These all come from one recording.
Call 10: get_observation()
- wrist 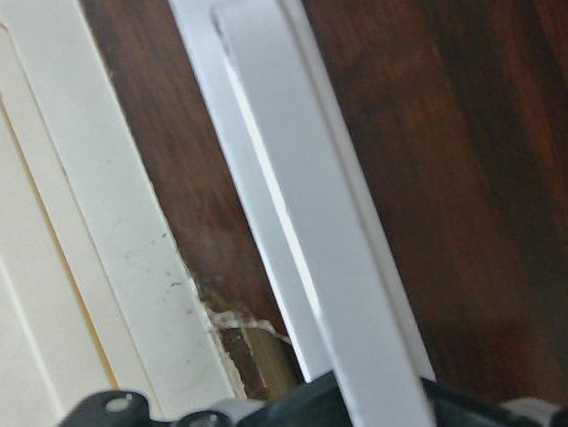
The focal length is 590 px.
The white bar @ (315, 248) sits 121 millimeters from the camera.
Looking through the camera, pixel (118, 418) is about 107 millimeters away.
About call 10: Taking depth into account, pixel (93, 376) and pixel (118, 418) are 121 millimeters apart.
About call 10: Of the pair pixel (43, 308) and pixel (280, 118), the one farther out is pixel (43, 308).
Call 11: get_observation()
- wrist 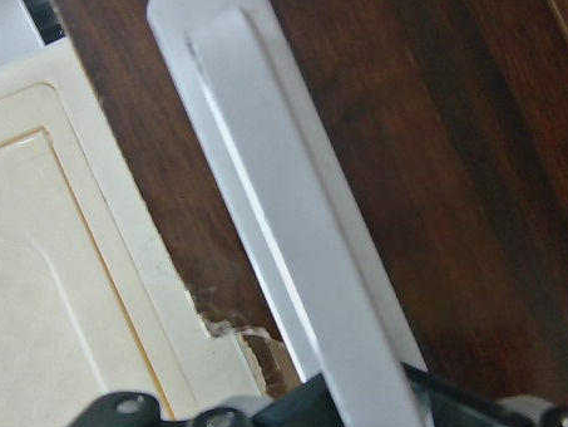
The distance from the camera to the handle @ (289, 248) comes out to 123 millimeters.
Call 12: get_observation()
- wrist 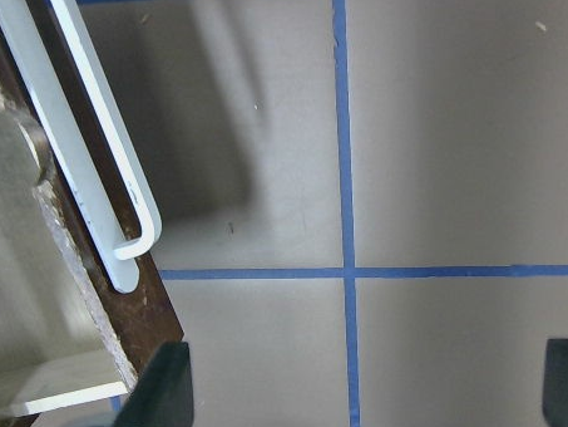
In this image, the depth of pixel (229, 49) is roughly 457 millimeters.
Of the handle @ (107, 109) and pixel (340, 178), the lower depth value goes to the handle @ (107, 109).
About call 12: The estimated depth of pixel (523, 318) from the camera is 498 millimeters.
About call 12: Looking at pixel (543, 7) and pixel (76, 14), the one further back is pixel (543, 7).
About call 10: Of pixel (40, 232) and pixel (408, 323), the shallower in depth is pixel (408, 323).
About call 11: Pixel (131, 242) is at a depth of 262 millimeters.
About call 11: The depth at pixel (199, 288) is 161 millimeters.
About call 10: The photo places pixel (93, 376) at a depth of 219 millimeters.
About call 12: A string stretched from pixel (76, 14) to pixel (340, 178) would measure 240 millimeters.
